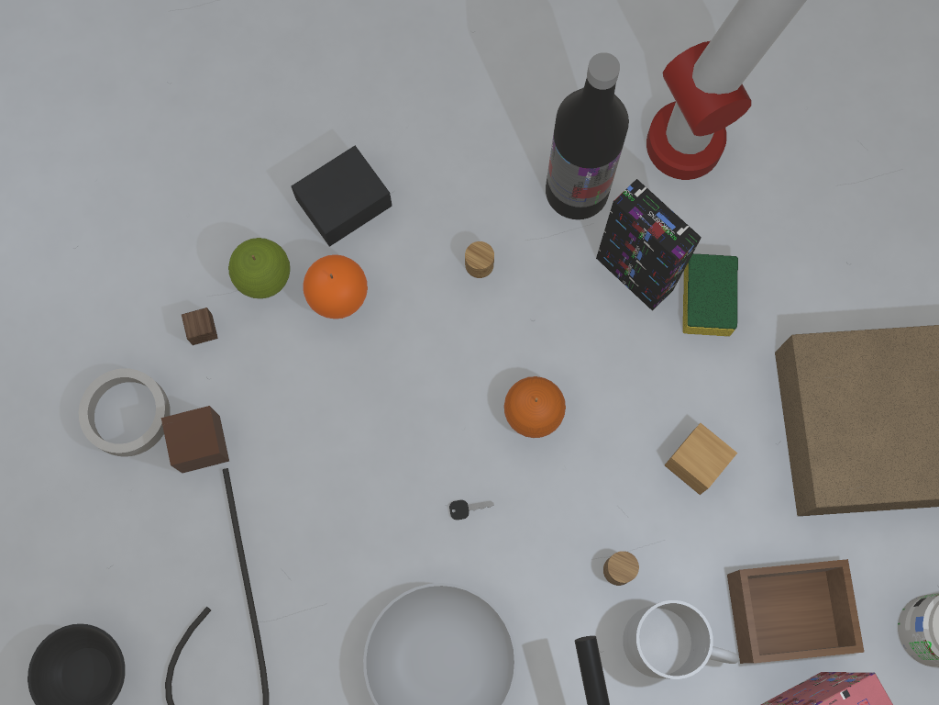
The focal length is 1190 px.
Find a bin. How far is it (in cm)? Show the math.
Position in the image: (794, 611)
Edges: (734, 617), (855, 605)
Apparent span = sqrt((855 - 734)**2 + (617 - 605)**2) = 122 px
Physical span ~ 12.4 cm
Distance from the camera = focal length * physical span / apparent span = 1190 * 12.4 / 122 = 121.0 cm
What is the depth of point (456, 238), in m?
1.405
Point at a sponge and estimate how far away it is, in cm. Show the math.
Position in the image: (711, 295)
Edges: (709, 334), (711, 255)
Apparent span = sqrt((711 - 709)**2 + (334 - 255)**2) = 79 px
Physical span ~ 9.2 cm
Distance from the camera = focal length * physical span / apparent span = 1190 * 9.2 / 79 = 138.6 cm
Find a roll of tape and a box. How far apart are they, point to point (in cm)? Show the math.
Roll of tape: at (96, 394), depth ~ 134.2 cm
Box: at (342, 195), depth ~ 137.3 cm
Difference in the image plane ~ 35.5 cm
Depth difference = 137.3 - 134.2 = 3.1 cm
Total distance = sqrt(difference in the image plane**2 + depth difference**2) = sqrt(35.5**2 + 3.1**2) = 35.6 cm
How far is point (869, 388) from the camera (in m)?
1.278
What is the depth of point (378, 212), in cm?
140.4
